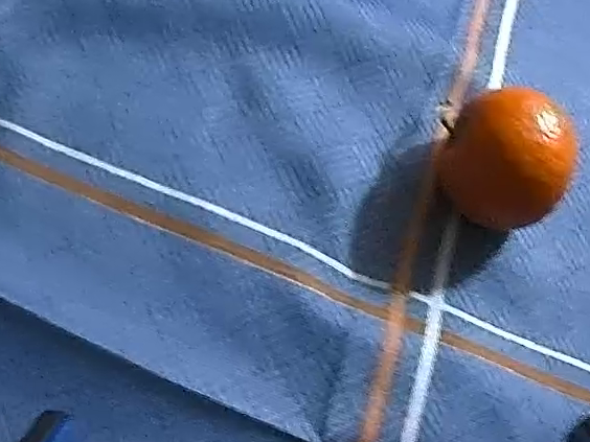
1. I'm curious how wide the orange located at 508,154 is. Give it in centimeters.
3.2cm
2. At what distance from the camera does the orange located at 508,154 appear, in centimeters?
14.3cm
